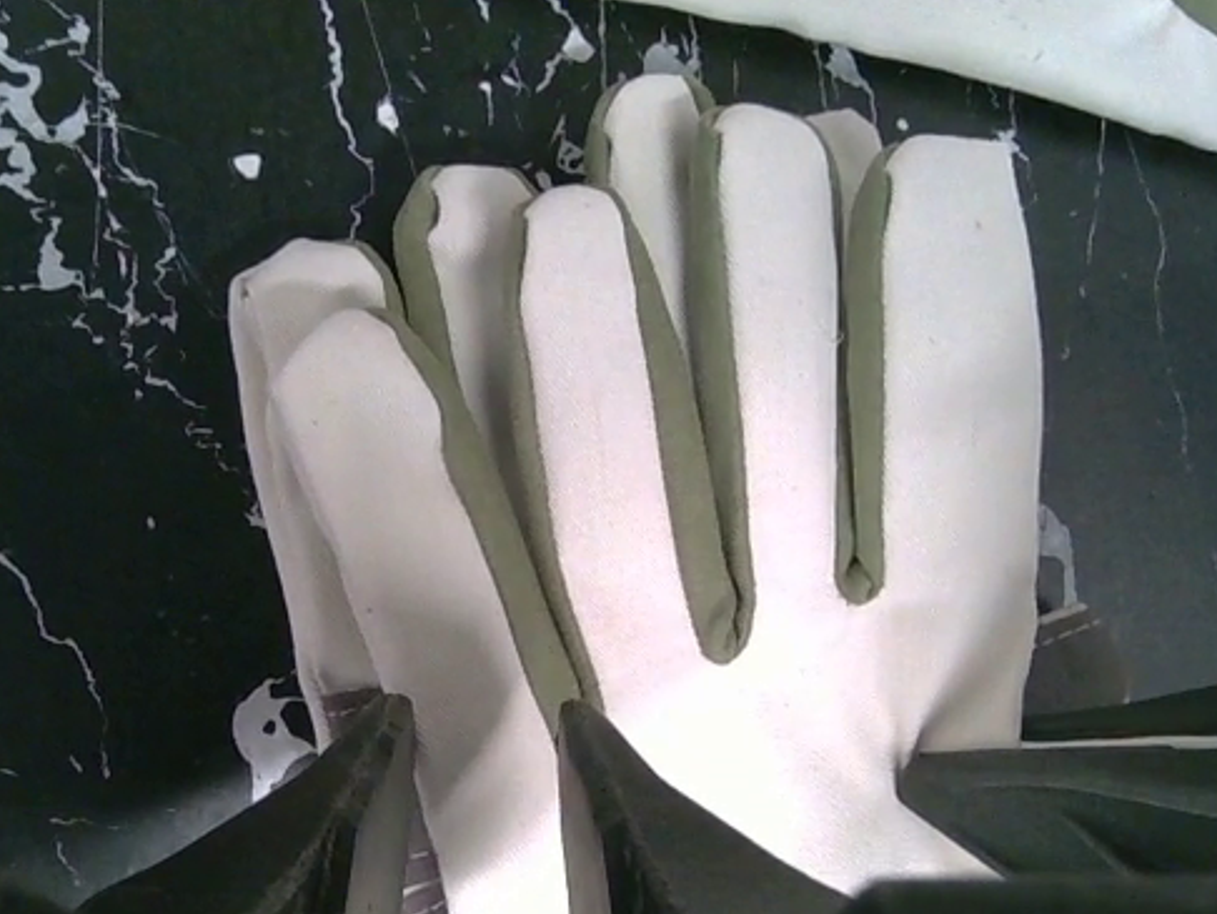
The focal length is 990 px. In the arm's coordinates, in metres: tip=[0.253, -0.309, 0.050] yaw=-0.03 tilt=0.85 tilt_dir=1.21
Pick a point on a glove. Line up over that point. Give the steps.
Glove: pixel (677, 457)
Spot straight below the gripper: (464, 709)
Gap right in the picture: about 0.041 m
Gap up in the picture: about 0.041 m
Picture right, in the arm's axes = (cos(yaw), sin(yaw)) = (cos(-0.03), sin(-0.03)) = (1.000, -0.030)
Picture up, in the arm's axes = (-sin(yaw), cos(yaw)) = (0.030, 1.000)
Move = gap right * picture right + gap up * picture up = 0.041 * (1.000, -0.030) + 0.041 * (0.030, 1.000) = (0.042, 0.040) m
Target = tip + move = (0.253, -0.309) + (0.042, 0.040) = (0.295, -0.269) m
Distance to move = sqrt(0.042^2 + 0.040^2) = 0.058 m
Lined up before moving (within 0.02 m)? 0.058 >= 0.02, so no
